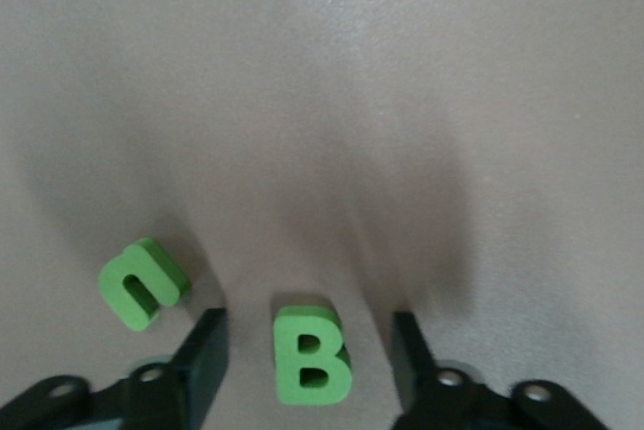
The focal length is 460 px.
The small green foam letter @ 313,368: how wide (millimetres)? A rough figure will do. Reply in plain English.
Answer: That'd be about 24 mm.
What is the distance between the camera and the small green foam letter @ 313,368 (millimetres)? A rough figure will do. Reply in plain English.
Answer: That's 154 mm.
